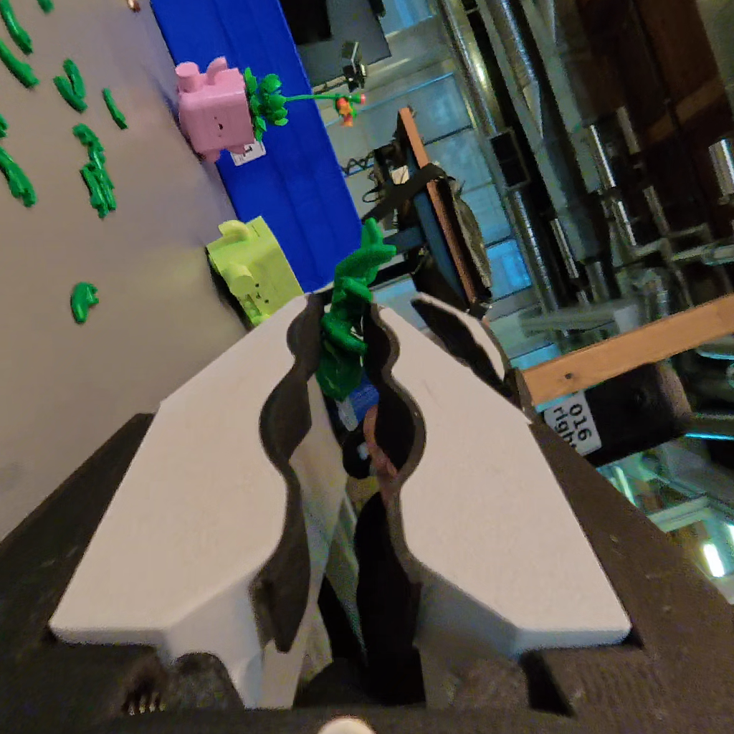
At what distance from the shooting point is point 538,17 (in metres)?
4.714

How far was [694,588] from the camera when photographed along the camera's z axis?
0.070 m

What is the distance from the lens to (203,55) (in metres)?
0.492

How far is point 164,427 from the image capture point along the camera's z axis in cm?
9.2

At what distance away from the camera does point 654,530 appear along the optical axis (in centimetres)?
7.7

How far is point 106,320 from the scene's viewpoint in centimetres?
19.6

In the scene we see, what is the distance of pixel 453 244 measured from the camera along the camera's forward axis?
71.63 inches

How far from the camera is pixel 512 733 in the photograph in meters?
0.052

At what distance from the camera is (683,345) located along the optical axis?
2.988 m
